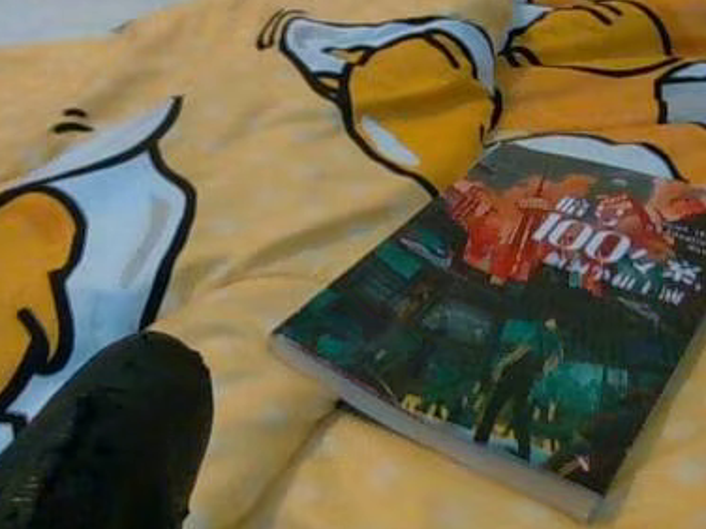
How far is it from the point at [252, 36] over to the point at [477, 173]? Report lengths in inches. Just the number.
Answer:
8.0
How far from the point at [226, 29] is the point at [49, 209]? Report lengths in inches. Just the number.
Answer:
8.7
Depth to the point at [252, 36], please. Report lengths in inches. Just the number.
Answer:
20.4
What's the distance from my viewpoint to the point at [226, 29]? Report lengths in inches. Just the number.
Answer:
21.4
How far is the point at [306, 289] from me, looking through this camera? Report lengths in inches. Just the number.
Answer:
13.0
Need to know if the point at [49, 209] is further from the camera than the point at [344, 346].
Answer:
Yes.
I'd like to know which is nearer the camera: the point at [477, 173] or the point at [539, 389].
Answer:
point at [539, 389]
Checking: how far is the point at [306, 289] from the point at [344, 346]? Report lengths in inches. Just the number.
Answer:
1.5
